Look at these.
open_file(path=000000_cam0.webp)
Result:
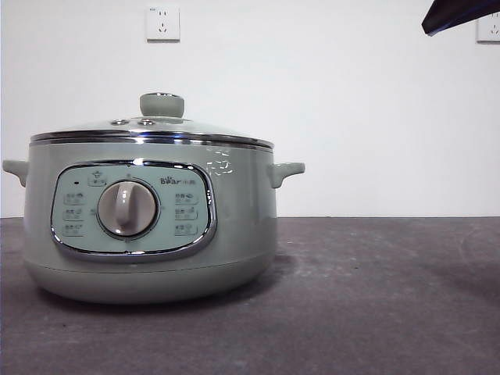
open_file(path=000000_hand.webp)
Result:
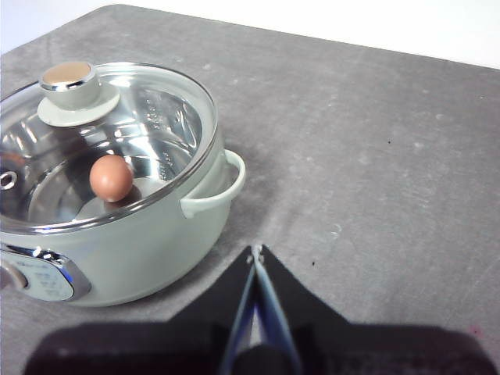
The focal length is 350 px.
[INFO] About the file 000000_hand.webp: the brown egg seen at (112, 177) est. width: 4cm
